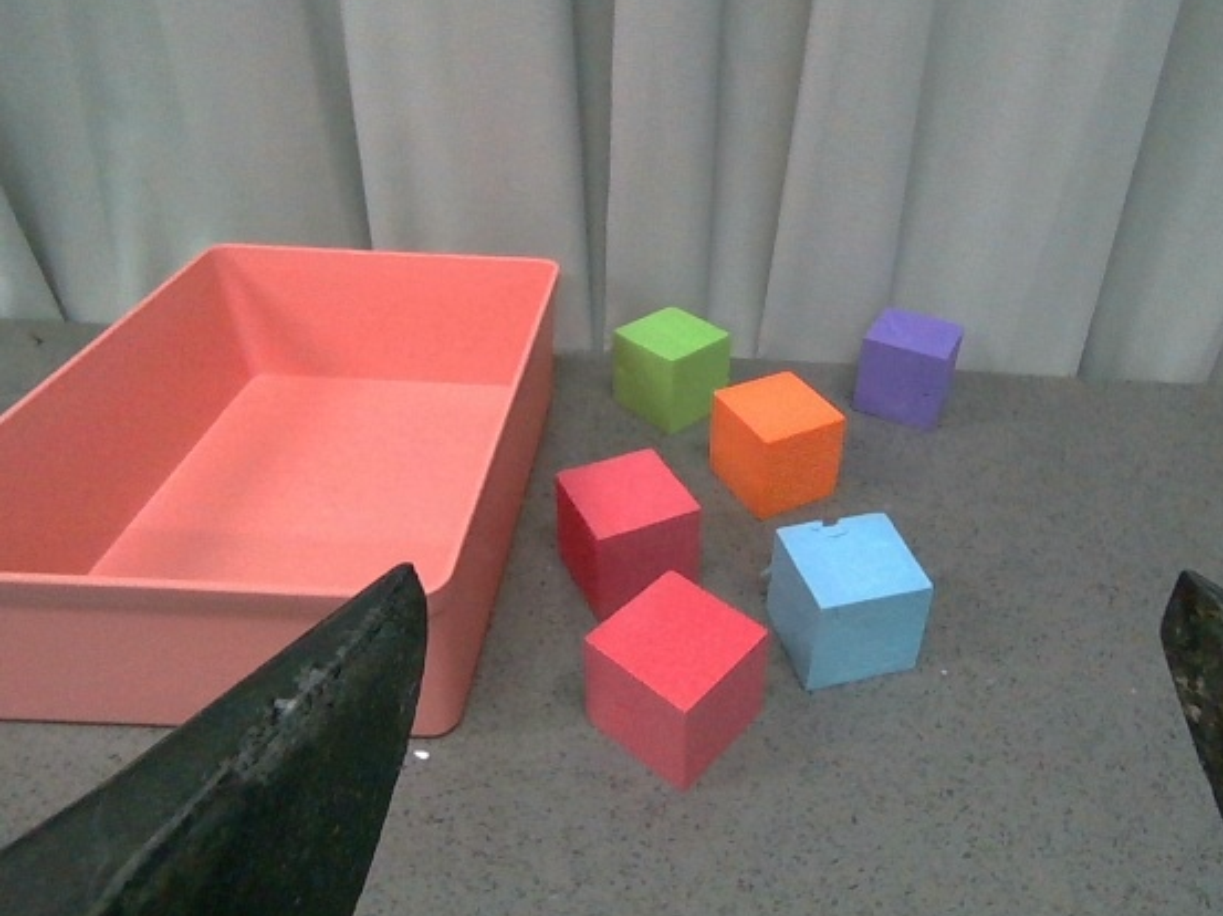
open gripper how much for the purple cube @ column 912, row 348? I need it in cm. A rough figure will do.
~6 cm

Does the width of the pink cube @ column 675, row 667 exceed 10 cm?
no

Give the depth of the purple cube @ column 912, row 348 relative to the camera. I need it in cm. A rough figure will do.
~62 cm

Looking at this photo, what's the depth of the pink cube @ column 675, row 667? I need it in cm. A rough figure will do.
~38 cm

